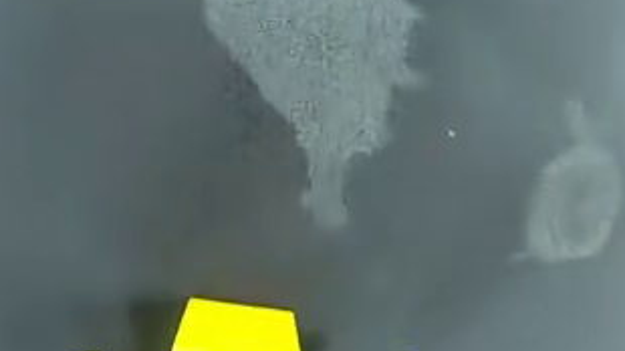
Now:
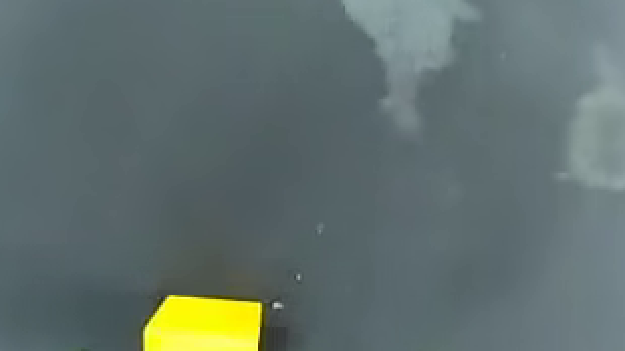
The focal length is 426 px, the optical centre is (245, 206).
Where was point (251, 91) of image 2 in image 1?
[156, 194]
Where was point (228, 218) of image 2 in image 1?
[148, 323]
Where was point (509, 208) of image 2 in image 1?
[451, 293]
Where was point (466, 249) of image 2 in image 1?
[402, 337]
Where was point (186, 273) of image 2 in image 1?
out of view
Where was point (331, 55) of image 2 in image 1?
[243, 146]
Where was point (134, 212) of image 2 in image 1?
[58, 316]
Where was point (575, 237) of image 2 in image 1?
[529, 309]
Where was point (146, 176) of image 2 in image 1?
[64, 282]
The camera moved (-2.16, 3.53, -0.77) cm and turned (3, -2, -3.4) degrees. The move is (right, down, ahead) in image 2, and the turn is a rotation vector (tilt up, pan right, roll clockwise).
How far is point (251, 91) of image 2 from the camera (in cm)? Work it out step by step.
In image 1: (156, 194)
Lens distortion: small
With the camera's turn undone = (156, 194) rotated by (-3, 2, 3.4) degrees = (172, 212)
Shift in y = 212 - 91 = 121 px
Pixels from centre = 212 - 206 = 6 px
Depth = (focal length * move down - pixels from centre * move ahead) / shift = (426 * 3.53 - 6 * (-0.77)) / 121 = (1503.78 - (-4.62)) / 121 = 1508.4 / 121 = 12.5 cm
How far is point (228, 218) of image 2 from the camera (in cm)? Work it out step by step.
In image 1: (148, 323)
Lens distortion: small
With the camera's turn undone = (148, 323) rotated by (-3, 2, 3.4) degrees = (155, 341)
Shift in y = 341 - 218 = 123 px
Pixels from centre = 341 - 206 = 135 px
Depth = (focal length * move down - pixels from centre * move ahead) / shift = (426 * 3.53 - 135 * (-0.77)) / 123 = (1503.78 - (-103.95)) / 123 = 1607.73 / 123 = 13.1 cm
